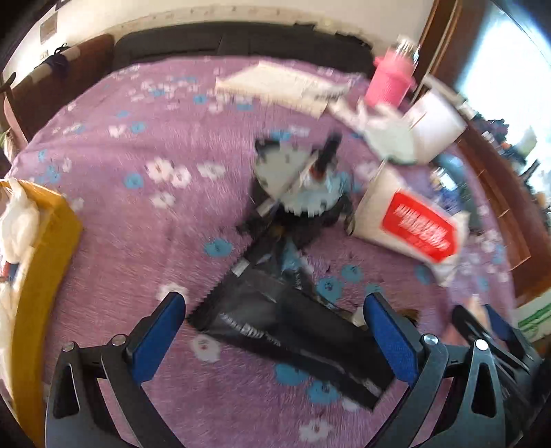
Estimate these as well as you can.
(1) I'm trying to figure out if point (124, 264) or point (365, 236) is closer to the camera. Which?
Solution: Point (124, 264).
(2) Need the farther of point (352, 95) and point (345, 72) from the camera.
Solution: Point (345, 72).
(3) Tell me how far it is between point (124, 264) and point (302, 57). Give it in mm.
Solution: 1404 mm.
(4) How far away does point (302, 57) sit from the point where this was shot (mm)?
Solution: 962 mm.
(5) is point (211, 298) behind point (186, 74) depth-wise
Solution: No.
